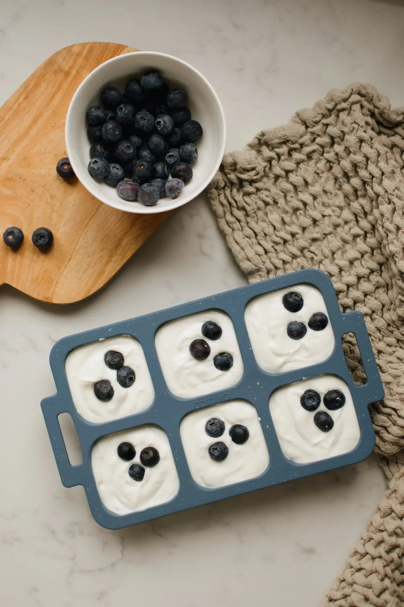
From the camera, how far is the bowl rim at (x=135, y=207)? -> I'd say 533 millimeters.
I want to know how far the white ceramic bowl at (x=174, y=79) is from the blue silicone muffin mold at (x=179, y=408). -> ~234 millimeters
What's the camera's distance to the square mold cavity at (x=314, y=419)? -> Its depth is about 545 millimeters.
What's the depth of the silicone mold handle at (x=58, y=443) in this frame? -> The depth is 547 millimeters.
